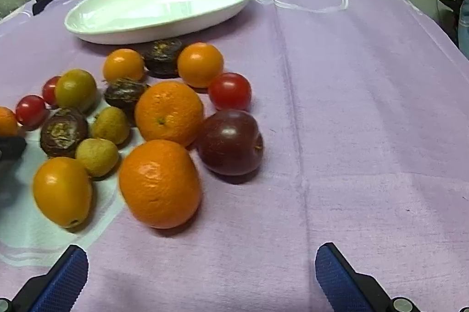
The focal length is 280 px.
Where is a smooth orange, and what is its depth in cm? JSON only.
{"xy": [159, 176], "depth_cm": 12.6}
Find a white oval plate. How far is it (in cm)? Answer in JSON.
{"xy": [169, 4], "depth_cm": 35.3}
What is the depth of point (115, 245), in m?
0.147
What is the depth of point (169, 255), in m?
0.141
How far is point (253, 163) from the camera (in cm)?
15.3
